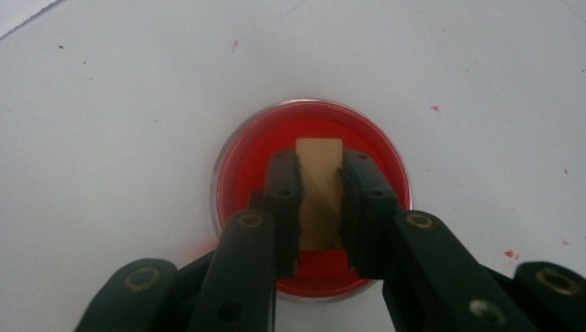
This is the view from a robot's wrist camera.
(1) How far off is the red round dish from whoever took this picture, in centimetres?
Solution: 11.5 cm
